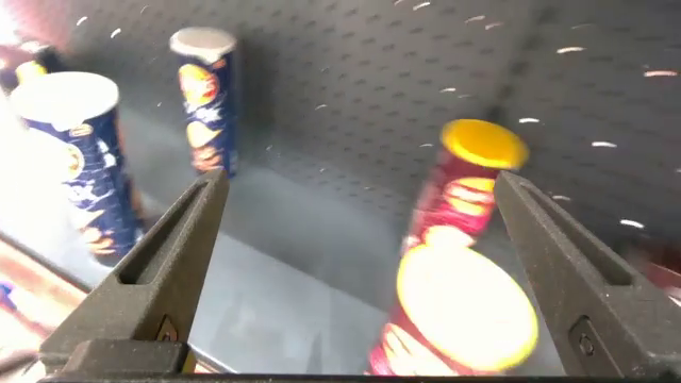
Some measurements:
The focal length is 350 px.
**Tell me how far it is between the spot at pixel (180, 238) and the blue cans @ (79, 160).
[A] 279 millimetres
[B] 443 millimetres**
[A] 279 millimetres

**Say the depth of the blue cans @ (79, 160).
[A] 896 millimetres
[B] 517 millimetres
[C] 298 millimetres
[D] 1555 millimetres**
[C] 298 millimetres

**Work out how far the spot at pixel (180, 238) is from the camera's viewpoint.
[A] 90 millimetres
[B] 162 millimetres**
[A] 90 millimetres

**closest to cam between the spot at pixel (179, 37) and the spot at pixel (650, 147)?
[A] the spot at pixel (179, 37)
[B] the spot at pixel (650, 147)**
[B] the spot at pixel (650, 147)

